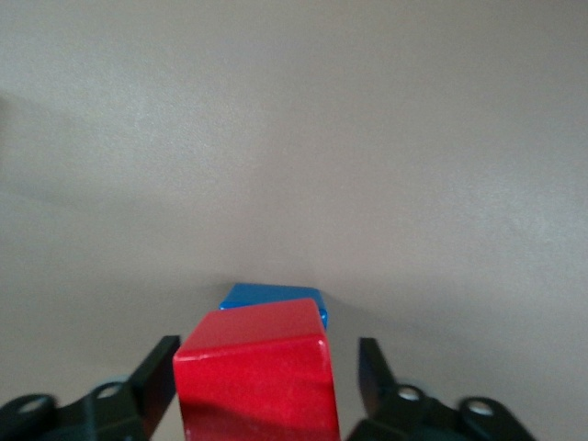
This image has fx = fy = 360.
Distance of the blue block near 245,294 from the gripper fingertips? approx 3.6 cm
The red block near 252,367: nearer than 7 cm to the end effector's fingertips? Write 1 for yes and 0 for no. 1
